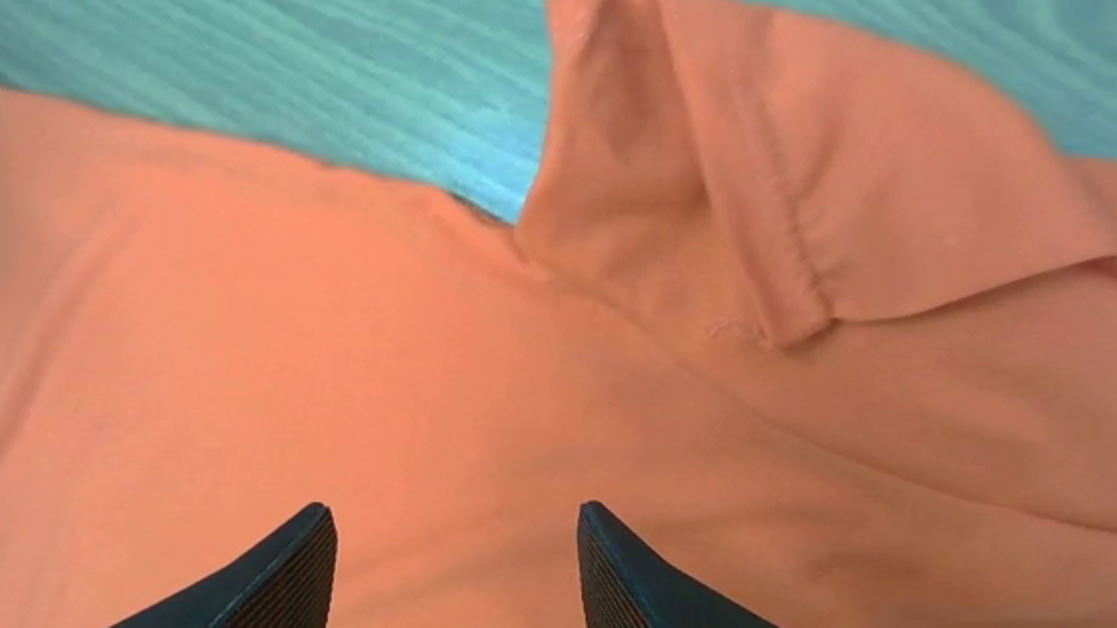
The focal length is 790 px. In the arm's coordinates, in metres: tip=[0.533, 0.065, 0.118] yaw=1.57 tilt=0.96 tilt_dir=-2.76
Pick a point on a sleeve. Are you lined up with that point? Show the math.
Sleeve: at (798, 175)
Going straight down, the gripper lands at: (615, 482)
Error right in the image ≈ 0.053 m
Error up in the image ≈ 0.077 m
Image right, in the arm's axes = (cos(yaw), sin(yaw)) = (cos(1.57), sin(1.57)) = (0.001, 1.000)
Image up, in the arm's axes = (-sin(yaw), cos(yaw)) = (-1.000, 0.001)
Move = error right × image right + error up × image up = 0.053 × (0.001, 1.000) + 0.077 × (-1.000, 0.001) = (-0.077, 0.053) m
Goal = tip + move = (0.533, 0.065) + (-0.077, 0.053) = (0.456, 0.118) m
Length of the move = √((-0.077)² + 0.053²) = 0.093 m
Lined up (within 0.02 m)? 0.093 ≥ 0.02, so no
